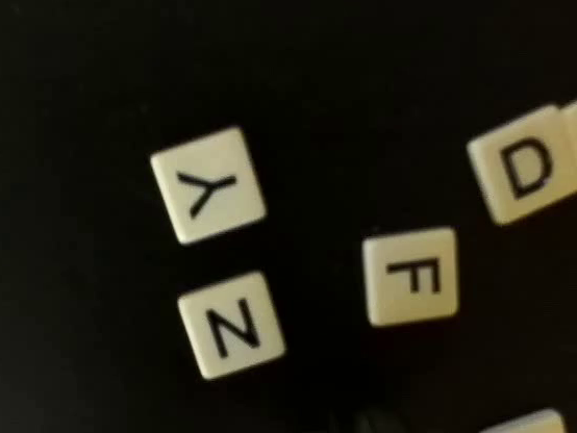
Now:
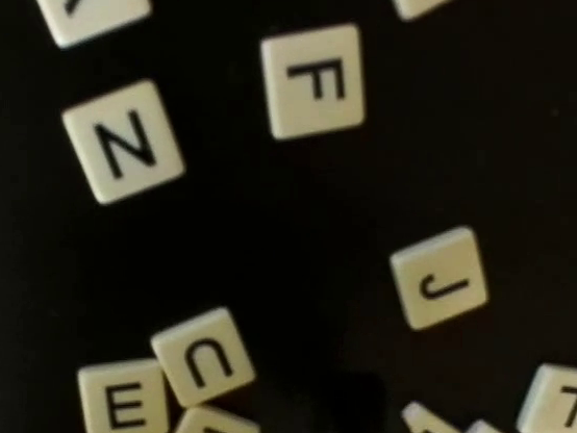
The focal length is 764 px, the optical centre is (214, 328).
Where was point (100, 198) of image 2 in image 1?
[203, 372]
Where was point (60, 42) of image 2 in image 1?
[179, 236]
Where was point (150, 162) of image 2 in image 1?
[252, 341]
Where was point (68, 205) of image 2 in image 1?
[173, 377]
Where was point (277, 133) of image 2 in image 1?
[372, 318]
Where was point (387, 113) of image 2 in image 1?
[478, 302]
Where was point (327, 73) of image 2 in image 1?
[422, 266]
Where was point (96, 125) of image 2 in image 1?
[205, 307]
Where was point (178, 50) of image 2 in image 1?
[284, 243]
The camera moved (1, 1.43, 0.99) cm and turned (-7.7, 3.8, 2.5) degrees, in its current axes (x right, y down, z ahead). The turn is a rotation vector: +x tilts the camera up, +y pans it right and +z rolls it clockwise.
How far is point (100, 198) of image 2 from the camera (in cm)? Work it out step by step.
Match in image 1: (203, 372)
Lens distortion: small
Without the rotation = (203, 372) rotated by (7.7, -3.8, -2.5) degrees = (152, 271)
Shift in y = 271 - 198 = 73 px
Pixels from centre = 271 - 328 = -57 px
Depth = (focal length * move down - pixels from centre * move ahead) / shift = (764 * 1.43 - (-57) * 0.99) / 73 = (1092.52 - (-56.43)) / 73 = 1148.95 / 73 = 15.7 cm
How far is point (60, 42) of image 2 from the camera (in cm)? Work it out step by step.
Match in image 1: (179, 236)
Lens distortion: small
Without the rotation = (179, 236) rotated by (7.7, -3.8, -2.5) degrees = (120, 131)
Shift in y = 131 - 42 = 89 px
Pixels from centre = 131 - 328 = -197 px
Depth = (focal length * move down - pixels from centre * move ahead) / shift = (764 * 1.43 - (-197) * 0.99) / 89 = (1092.52 - (-195.03)) / 89 = 1287.55 / 89 = 14.5 cm
